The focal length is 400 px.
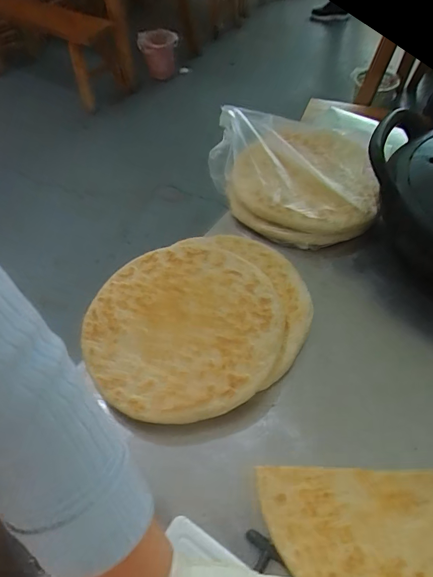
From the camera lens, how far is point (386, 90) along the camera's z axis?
1.62 metres

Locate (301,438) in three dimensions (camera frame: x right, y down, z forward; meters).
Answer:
(0.100, 0.175, 0.466)

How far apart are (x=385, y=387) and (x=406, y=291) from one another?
0.13 metres

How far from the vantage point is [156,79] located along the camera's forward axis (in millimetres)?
2171

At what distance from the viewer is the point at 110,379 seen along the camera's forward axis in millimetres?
478

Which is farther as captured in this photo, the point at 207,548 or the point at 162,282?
the point at 162,282

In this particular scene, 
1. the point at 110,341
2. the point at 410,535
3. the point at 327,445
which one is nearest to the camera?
the point at 410,535

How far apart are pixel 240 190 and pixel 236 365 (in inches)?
11.34

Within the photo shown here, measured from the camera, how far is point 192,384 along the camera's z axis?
46.8 centimetres

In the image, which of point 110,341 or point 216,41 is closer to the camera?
point 110,341

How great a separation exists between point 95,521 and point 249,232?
18.17 inches

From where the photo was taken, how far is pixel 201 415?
45.5 centimetres

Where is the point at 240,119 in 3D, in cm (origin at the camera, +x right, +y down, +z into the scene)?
(3.9, -27.4, 64.9)

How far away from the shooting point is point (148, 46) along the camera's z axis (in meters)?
1.94

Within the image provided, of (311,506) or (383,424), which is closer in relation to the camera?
(311,506)

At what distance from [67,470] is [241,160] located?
546 millimetres

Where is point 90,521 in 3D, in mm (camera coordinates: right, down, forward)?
(-83, 153, 262)

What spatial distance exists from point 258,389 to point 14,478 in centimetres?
29.0

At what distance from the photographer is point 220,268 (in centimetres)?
55.8

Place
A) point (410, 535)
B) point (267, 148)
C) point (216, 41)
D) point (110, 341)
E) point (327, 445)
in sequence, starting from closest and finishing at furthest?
point (410, 535) → point (327, 445) → point (110, 341) → point (267, 148) → point (216, 41)

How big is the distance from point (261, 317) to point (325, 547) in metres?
0.25

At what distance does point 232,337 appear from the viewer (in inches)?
19.62

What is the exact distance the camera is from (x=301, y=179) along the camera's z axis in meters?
0.61
